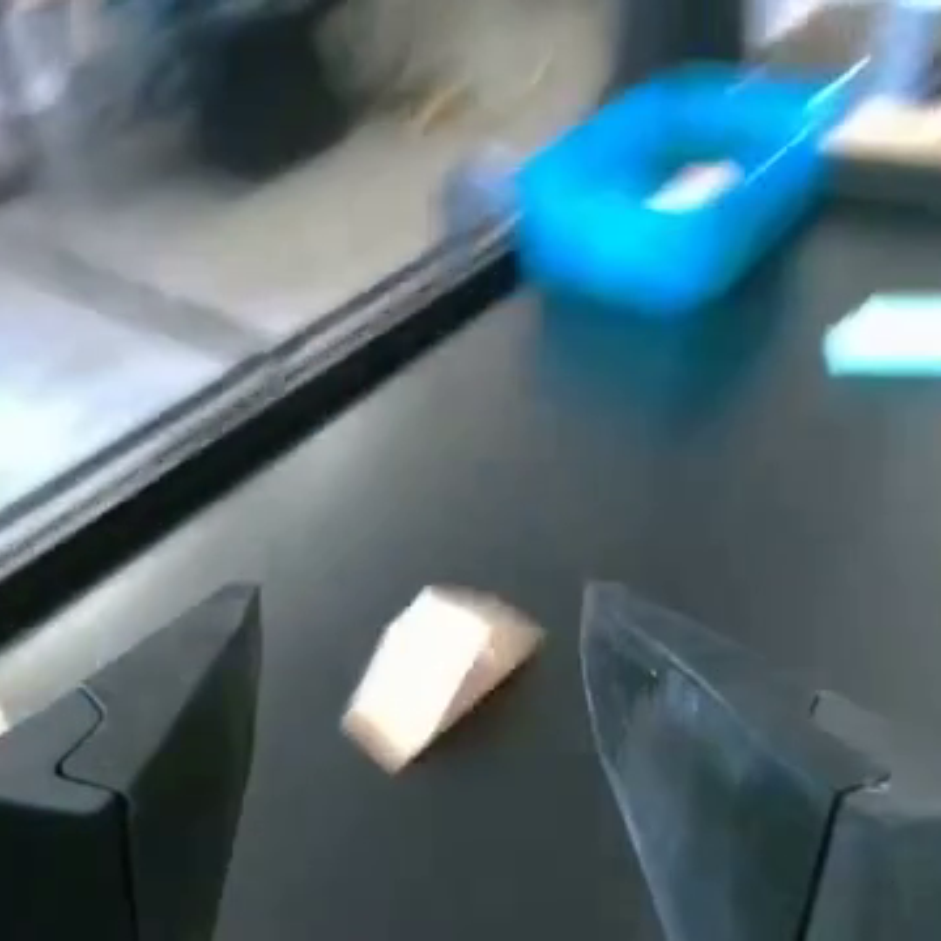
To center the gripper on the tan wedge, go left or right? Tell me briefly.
Hmm, right.
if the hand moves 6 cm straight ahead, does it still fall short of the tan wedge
yes
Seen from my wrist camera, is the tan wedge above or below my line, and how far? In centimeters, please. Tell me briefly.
Target offset 9.7 cm down.
